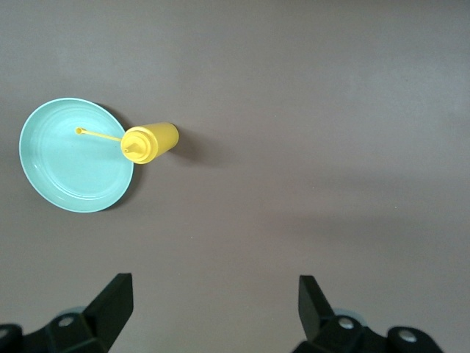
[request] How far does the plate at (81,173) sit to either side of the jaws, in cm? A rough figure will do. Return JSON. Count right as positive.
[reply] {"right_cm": -26}
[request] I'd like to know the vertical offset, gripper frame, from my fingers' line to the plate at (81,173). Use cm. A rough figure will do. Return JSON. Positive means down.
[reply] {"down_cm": -3}
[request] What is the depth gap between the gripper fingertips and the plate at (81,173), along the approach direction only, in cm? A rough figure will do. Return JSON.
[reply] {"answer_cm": 35}
